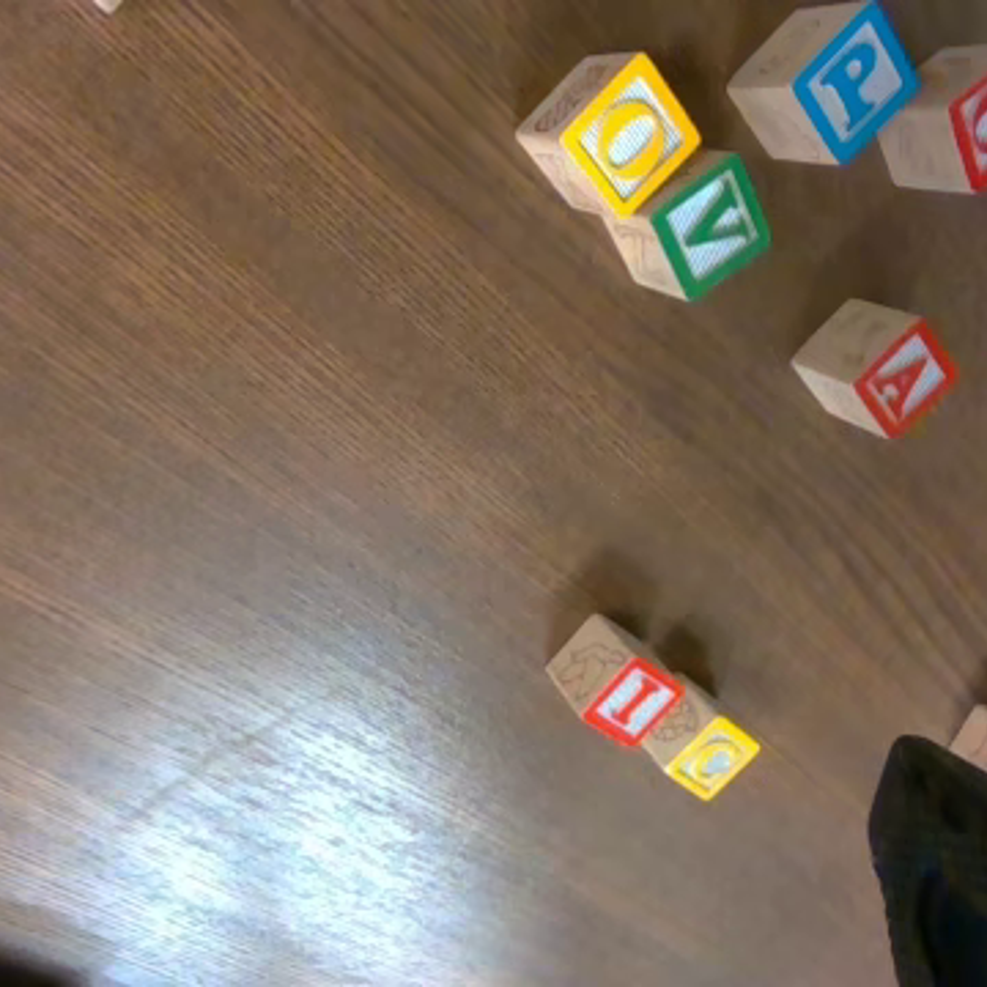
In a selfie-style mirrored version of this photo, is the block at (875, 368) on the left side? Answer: yes
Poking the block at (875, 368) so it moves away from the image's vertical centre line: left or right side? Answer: left
